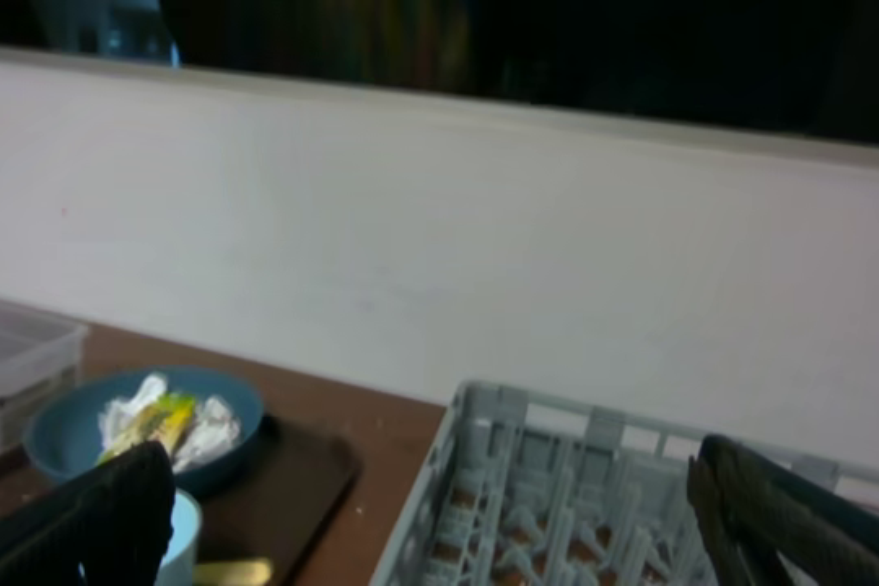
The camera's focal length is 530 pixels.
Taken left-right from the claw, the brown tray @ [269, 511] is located 0.139 m left.
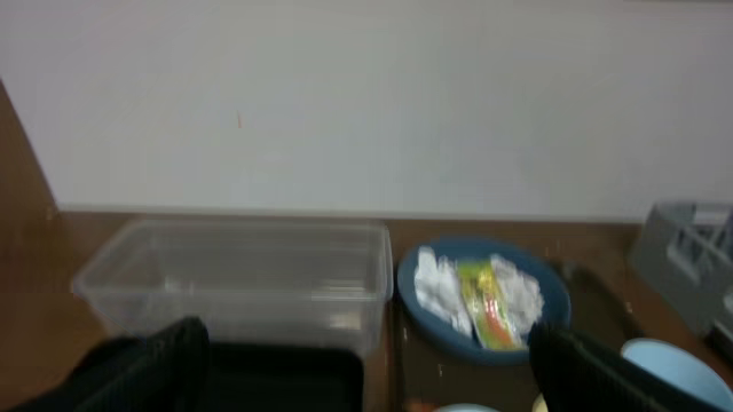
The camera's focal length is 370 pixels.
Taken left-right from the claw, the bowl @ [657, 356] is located 0.259 m right.
